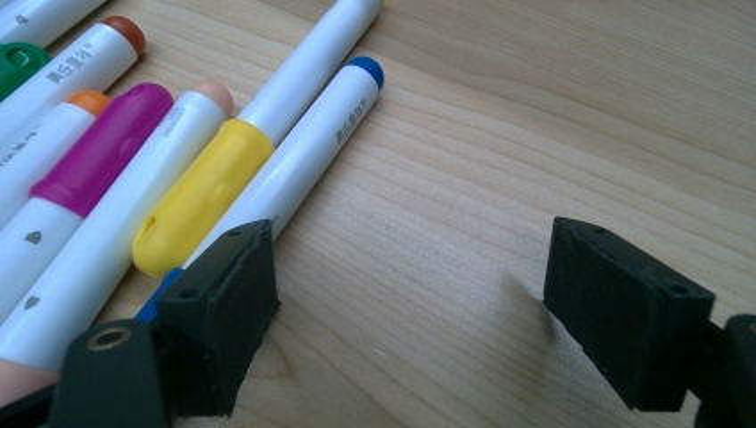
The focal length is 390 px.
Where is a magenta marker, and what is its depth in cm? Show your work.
Pixel: (66, 193)
Edges: (46, 176), (89, 211)
Size in the image = √((89 − 46)² + (211 − 176)²) = 55 px
Physical size ≈ 1.5 cm
Distance from the camera = focal length × physical size / size in the image = 390 × 1.5 / 55 = 10.6 cm
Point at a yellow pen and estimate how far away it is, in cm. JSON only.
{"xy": [182, 218], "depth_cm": 9.9}
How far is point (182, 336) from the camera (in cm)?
6.0
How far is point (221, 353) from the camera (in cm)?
6.3
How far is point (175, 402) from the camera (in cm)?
6.3
